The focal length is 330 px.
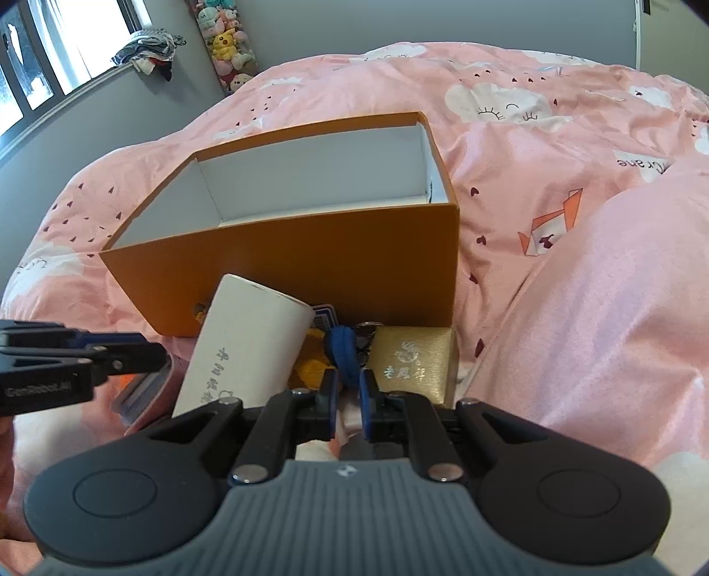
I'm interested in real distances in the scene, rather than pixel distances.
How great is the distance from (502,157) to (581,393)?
0.323 meters

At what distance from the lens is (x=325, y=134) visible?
1.157 ft

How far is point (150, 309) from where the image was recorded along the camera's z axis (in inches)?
11.24

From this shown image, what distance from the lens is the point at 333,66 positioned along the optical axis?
0.873m

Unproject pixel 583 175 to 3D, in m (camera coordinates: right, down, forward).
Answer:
(0.261, -0.141, 0.281)

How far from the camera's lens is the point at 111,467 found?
0.048 meters

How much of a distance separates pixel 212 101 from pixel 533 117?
6.528ft

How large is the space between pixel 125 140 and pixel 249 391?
1.724m

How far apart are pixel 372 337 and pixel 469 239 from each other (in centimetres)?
14.1

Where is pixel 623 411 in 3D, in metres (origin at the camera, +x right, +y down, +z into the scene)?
(0.121, 0.048, 0.103)

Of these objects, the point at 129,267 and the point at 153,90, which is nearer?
the point at 129,267

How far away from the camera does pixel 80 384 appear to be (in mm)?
109

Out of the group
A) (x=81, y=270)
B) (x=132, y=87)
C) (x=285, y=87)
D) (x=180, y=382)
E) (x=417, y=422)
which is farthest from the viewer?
(x=132, y=87)

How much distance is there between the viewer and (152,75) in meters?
1.258

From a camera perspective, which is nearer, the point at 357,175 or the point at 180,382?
the point at 180,382

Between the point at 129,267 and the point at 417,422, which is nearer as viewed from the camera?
the point at 417,422

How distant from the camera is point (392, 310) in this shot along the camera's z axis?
0.822ft

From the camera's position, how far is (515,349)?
19.5 centimetres

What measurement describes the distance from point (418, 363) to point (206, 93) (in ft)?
7.149

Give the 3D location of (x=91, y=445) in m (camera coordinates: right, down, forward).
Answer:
(-0.216, 0.120, 0.199)

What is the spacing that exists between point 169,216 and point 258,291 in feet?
0.773

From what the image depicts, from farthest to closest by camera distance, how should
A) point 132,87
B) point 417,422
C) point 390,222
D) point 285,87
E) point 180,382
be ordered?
point 132,87
point 285,87
point 180,382
point 390,222
point 417,422

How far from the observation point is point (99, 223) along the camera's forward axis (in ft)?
1.540
